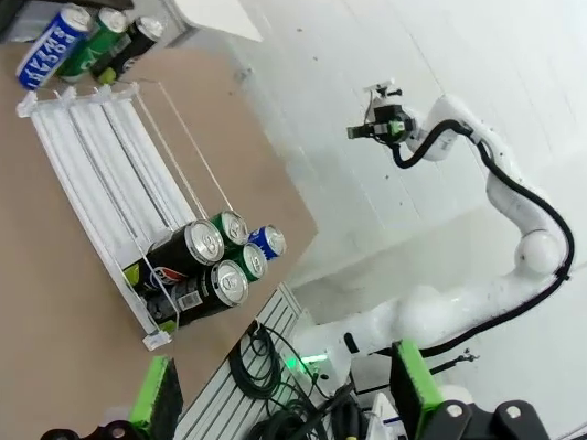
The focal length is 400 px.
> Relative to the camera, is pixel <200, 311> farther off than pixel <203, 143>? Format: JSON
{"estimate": false}
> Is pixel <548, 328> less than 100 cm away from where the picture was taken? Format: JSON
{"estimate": false}
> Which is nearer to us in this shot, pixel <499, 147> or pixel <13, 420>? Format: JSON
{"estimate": "pixel <13, 420>"}
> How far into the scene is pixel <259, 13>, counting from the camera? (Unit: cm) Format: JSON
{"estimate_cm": 193.9}
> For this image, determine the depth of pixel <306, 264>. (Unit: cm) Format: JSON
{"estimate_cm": 226.5}
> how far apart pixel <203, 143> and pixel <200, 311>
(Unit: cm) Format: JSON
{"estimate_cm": 43.9}
